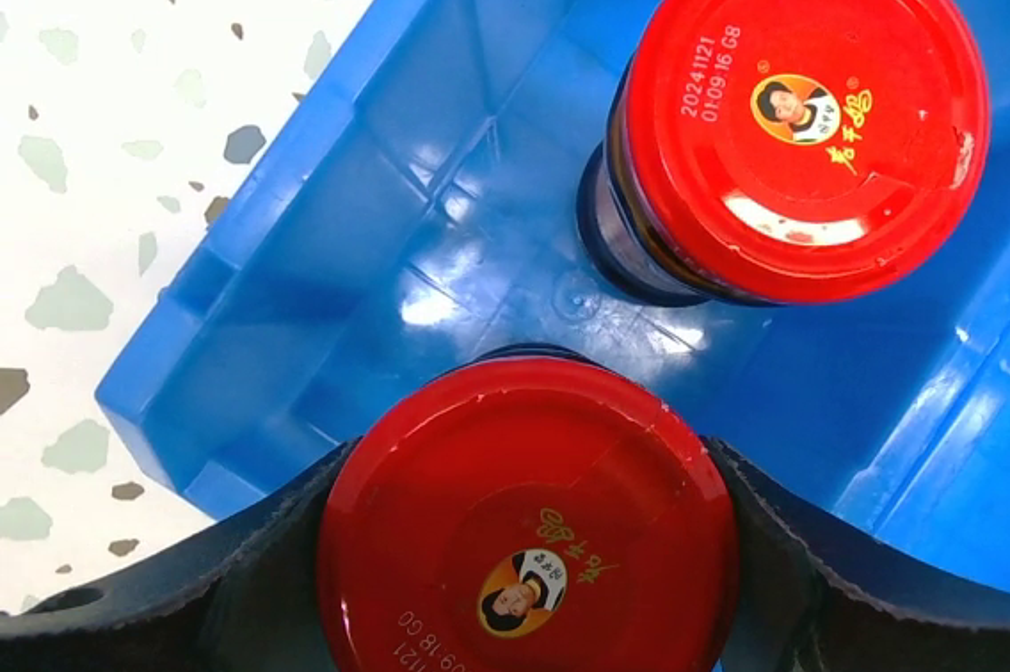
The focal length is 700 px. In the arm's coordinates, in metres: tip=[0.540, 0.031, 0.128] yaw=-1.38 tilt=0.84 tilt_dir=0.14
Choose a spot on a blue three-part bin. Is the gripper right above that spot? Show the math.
Blue three-part bin: pixel (953, 408)
Where the gripper would land: (542, 447)
Gap right in the image: about 0.089 m
Gap up in the image: about 0.008 m
Image right, in the arm's axes = (cos(yaw), sin(yaw)) = (cos(-1.38), sin(-1.38)) = (0.190, -0.982)
Image up, in the arm's axes = (-sin(yaw), cos(yaw)) = (0.982, 0.190)
Move = gap right * image right + gap up * image up = 0.089 * (0.190, -0.982) + 0.008 * (0.982, 0.190) = (0.025, -0.086) m
Target = tip + move = (0.540, 0.031) + (0.025, -0.086) = (0.565, -0.055) m
Length of the move = sqrt(0.025^2 + (-0.086)^2) = 0.090 m
Lined up (within 0.02 m)? 0.090 >= 0.02, so no
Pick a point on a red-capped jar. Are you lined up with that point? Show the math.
Red-capped jar: pixel (792, 153)
Where the gripper would land: (542, 447)
Gap right in the image: about 0.041 m
Gap up in the image: about 0.055 m
Image right, in the arm's axes = (cos(yaw), sin(yaw)) = (cos(-1.38), sin(-1.38)) = (0.190, -0.982)
Image up, in the arm's axes = (-sin(yaw), cos(yaw)) = (0.982, 0.190)
Move = gap right * image right + gap up * image up = 0.041 * (0.190, -0.982) + 0.055 * (0.982, 0.190) = (0.062, -0.030) m
Target = tip + move = (0.540, 0.031) + (0.062, -0.030) = (0.602, 0.001) m
Length of the move = sqrt(0.062^2 + (-0.030)^2) = 0.069 m
Lined up (within 0.02 m)? 0.069 >= 0.02, so no
